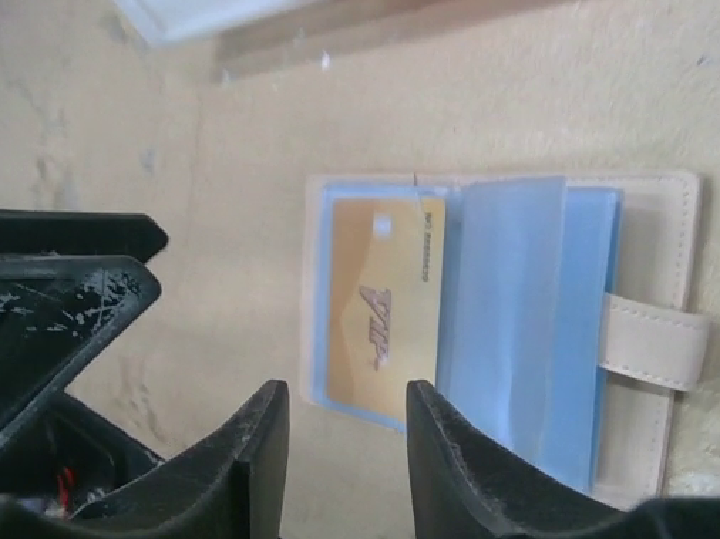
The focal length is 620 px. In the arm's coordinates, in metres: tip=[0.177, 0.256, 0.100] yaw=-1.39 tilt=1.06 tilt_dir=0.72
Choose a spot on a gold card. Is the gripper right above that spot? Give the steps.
Gold card: pixel (389, 229)
Spot straight below the gripper: (506, 365)
Offset right in the image ≈ -0.050 m
Offset up in the image ≈ 0.049 m
Image right, in the arm's axes = (cos(yaw), sin(yaw)) = (cos(-1.39), sin(-1.39)) = (0.180, -0.984)
Image up, in the arm's axes = (-sin(yaw), cos(yaw)) = (0.984, 0.180)
Move = offset right · image right + offset up · image up = -0.050 · (0.180, -0.984) + 0.049 · (0.984, 0.180) = (0.039, 0.058) m
Target = tip + move = (0.177, 0.256) + (0.039, 0.058) = (0.216, 0.314) m
Distance to move = √(0.039² + 0.058²) = 0.070 m
Lined up (within 0.02 m)? 0.070 ≥ 0.02, so no
